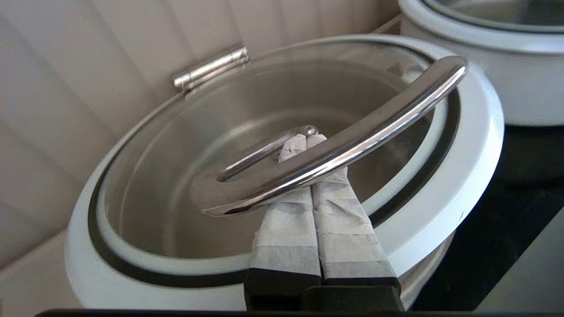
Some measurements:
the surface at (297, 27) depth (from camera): 19 in
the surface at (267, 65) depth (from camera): 15 in
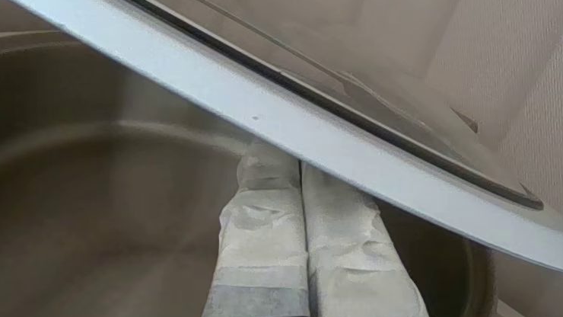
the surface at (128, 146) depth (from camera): 15 in
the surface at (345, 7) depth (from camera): 17 in
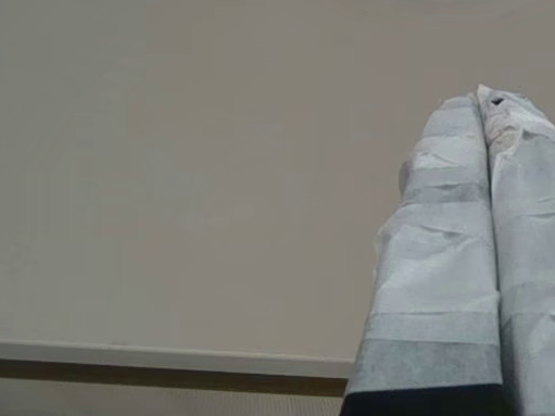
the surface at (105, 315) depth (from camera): 10 in
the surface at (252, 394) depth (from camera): 9 in
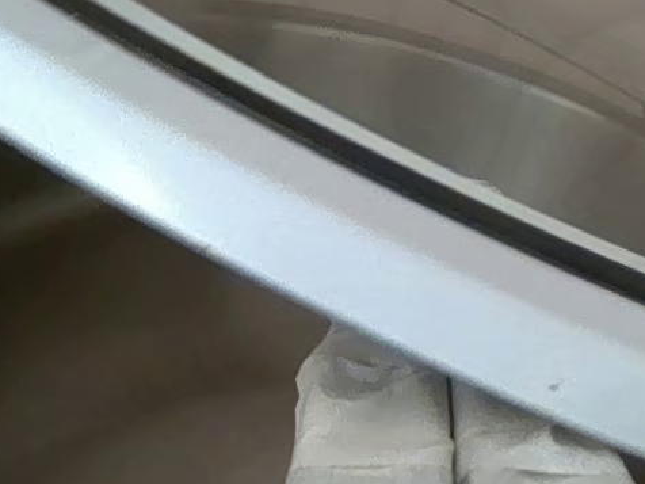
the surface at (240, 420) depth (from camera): 13 in
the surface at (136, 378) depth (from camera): 13 in
